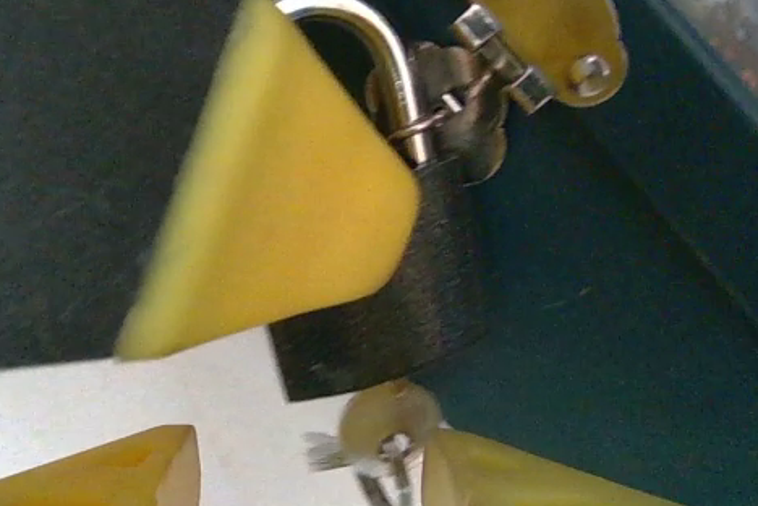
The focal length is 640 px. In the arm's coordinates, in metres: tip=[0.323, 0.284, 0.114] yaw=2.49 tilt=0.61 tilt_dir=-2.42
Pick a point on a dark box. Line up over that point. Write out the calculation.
Dark box: pixel (632, 261)
Where the gripper would land: (267, 387)
Gap right in the picture ≈ 0.044 m
Gap up in the picture ≈ 0.028 m
Picture right, in the arm's axes = (cos(yaw), sin(yaw)) = (cos(2.49), sin(2.49)) = (-0.795, 0.606)
Picture up, in the arm's axes = (-sin(yaw), cos(yaw)) = (-0.606, -0.795)
Move = gap right · picture right + gap up · picture up = 0.044 · (-0.795, 0.606) + 0.028 · (-0.606, -0.795) = (-0.052, 0.004) m
Target = tip + move = (0.323, 0.284) + (-0.052, 0.004) = (0.271, 0.288) m
Distance to move = √((-0.052)² + 0.004²) = 0.052 m
Lined up before the move (within 0.02 m)? 0.052 ≥ 0.02, so no
